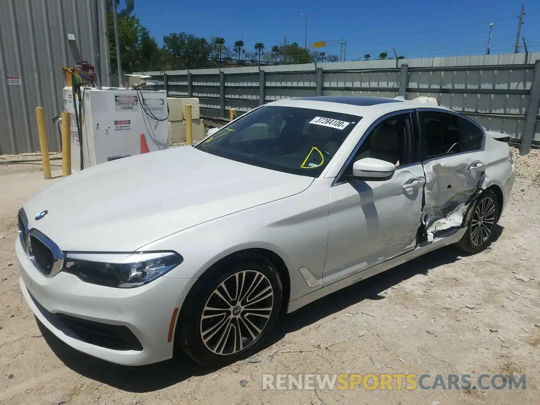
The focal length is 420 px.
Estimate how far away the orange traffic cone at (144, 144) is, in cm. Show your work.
Edge pixels: (141, 134), (146, 153)
Real span ≈ 36.9 cm
Apparent span = √((146 - 141)² + (153 - 134)²) = 20 px
Distance = focal length × real span / apparent span = 420 × 36.9 / 20 = 774.9 cm
